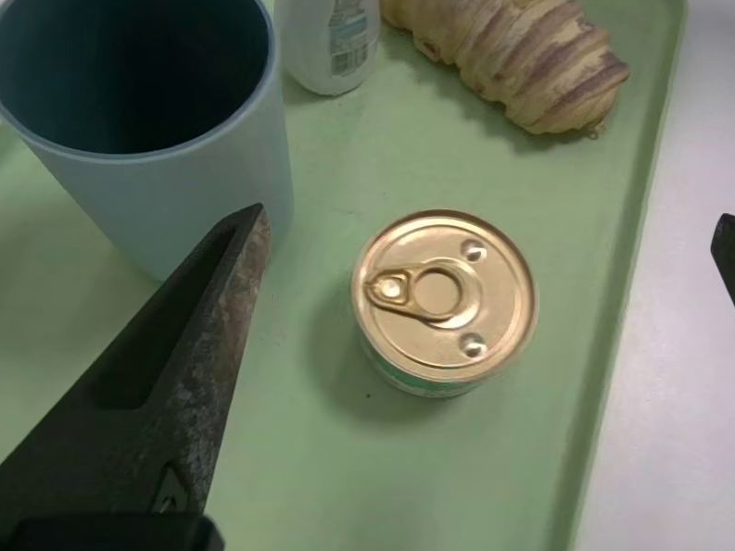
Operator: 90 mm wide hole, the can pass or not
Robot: Yes.
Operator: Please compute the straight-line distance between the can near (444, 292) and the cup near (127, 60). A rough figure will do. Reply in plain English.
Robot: Estimated: 130 mm.
